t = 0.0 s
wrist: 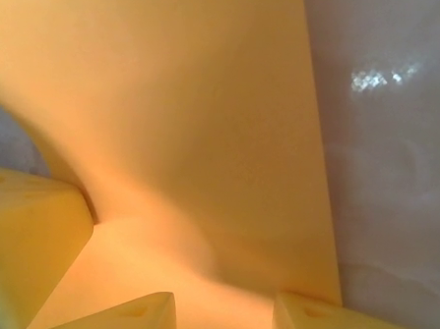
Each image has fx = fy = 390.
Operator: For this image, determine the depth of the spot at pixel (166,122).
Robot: Its depth is about 3.6 inches.
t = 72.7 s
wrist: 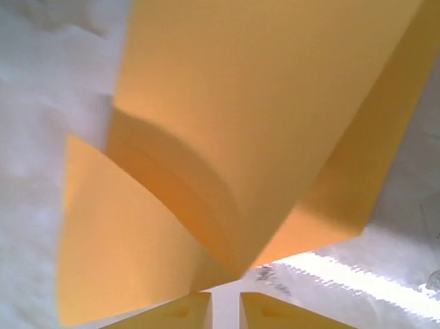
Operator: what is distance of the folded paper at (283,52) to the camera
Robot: About 4.3 inches.
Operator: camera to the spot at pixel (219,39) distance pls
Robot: I'd say 4.6 inches.
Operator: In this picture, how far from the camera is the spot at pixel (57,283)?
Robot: 7.0 inches.
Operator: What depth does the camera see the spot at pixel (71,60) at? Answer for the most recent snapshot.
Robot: Roughly 5.6 inches from the viewpoint.
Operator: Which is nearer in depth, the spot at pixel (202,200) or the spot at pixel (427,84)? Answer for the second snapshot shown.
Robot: Closer: the spot at pixel (427,84)
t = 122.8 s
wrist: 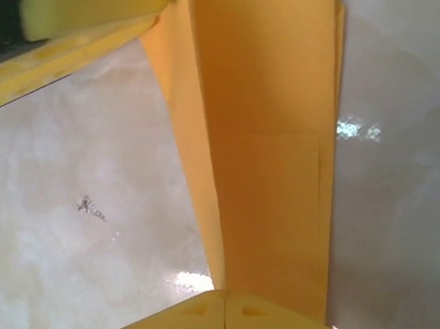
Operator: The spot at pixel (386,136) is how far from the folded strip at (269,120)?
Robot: 1.1 inches or so.
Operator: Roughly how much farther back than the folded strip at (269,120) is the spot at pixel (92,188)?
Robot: The gap is 1.3 inches.
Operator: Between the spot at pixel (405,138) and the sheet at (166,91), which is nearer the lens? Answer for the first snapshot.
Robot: the spot at pixel (405,138)
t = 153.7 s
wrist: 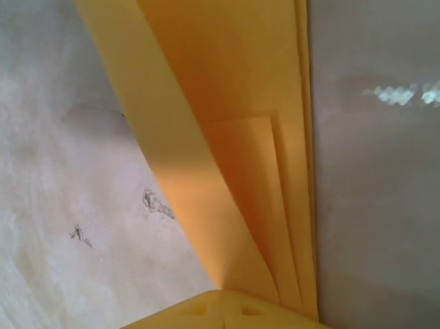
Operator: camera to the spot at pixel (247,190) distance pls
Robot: 3.1 inches or so.
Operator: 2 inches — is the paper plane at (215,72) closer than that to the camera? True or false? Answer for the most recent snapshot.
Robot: false
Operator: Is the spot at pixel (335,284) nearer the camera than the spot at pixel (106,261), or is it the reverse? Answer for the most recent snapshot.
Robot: The spot at pixel (335,284) is nearer.
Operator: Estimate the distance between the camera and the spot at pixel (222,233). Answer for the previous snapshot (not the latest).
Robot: About 4.3 inches.
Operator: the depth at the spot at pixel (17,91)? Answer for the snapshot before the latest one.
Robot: 3.6 inches.
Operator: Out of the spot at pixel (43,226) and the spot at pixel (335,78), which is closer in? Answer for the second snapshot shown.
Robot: The spot at pixel (335,78) is nearer.
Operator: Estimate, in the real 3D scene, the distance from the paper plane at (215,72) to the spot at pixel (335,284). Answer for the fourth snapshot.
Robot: Best guess: 1.9 inches.
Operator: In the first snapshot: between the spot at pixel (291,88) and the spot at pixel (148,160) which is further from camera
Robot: The spot at pixel (148,160) lies farther out.
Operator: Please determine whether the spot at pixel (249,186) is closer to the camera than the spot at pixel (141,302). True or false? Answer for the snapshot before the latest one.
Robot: true
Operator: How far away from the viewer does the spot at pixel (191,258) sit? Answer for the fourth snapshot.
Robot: Depth: 3.9 inches.
